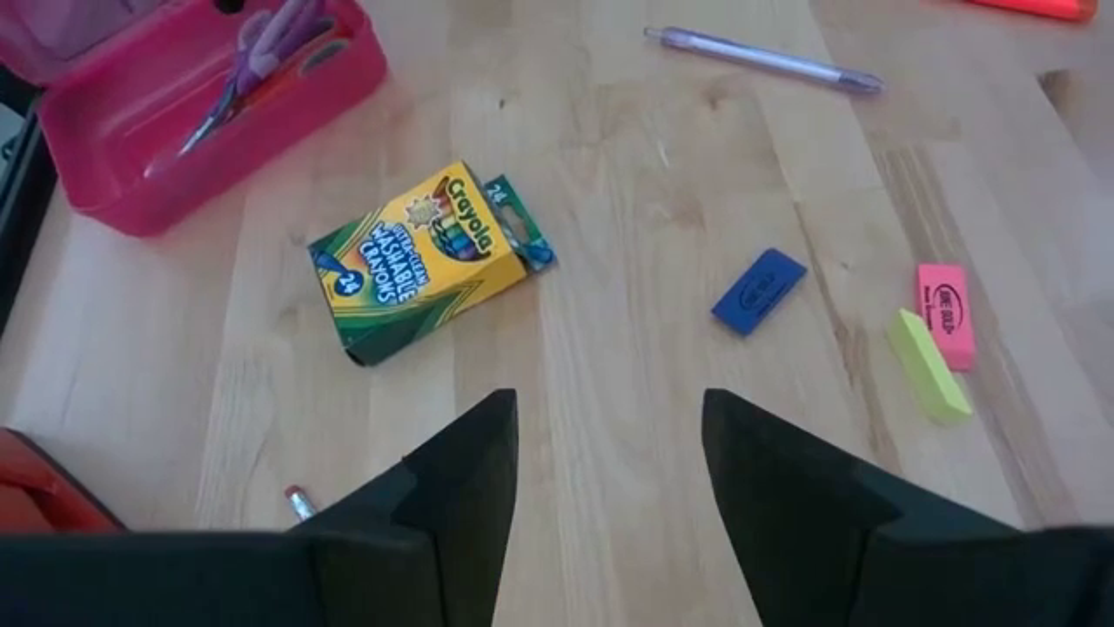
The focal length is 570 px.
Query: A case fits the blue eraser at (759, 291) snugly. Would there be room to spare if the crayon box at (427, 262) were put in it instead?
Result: no
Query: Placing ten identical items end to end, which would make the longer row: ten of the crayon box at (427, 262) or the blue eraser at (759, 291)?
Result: the crayon box
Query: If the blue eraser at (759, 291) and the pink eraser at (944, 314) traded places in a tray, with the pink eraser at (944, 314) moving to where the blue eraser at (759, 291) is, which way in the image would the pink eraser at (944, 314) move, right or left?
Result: left
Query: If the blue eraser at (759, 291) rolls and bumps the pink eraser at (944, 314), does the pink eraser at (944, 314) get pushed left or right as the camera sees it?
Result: right
